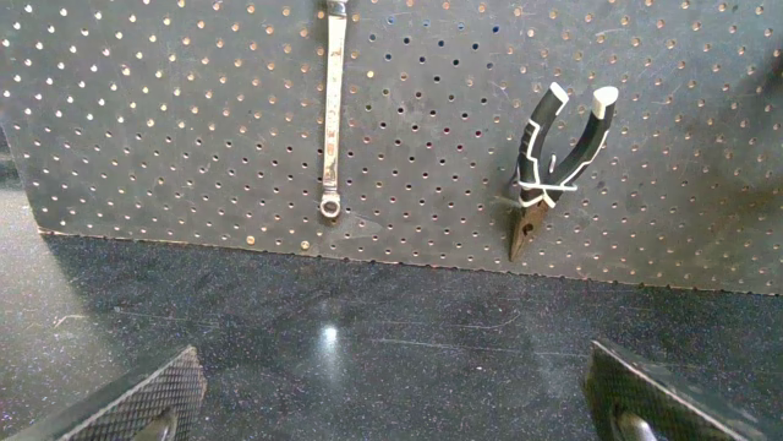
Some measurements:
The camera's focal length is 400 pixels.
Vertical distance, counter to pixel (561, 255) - 2.6 centimeters
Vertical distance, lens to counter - 22.9 centimeters
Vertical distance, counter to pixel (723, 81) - 18.8 centimeters
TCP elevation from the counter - 15.0 centimeters
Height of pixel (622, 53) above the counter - 20.1 centimeters
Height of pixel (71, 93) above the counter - 13.9 centimeters
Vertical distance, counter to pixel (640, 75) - 18.8 centimeters
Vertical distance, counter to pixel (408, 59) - 18.4 centimeters
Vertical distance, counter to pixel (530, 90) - 16.9 centimeters
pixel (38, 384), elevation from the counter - 0.0 centimeters
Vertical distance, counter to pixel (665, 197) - 9.2 centimeters
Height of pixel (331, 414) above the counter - 0.0 centimeters
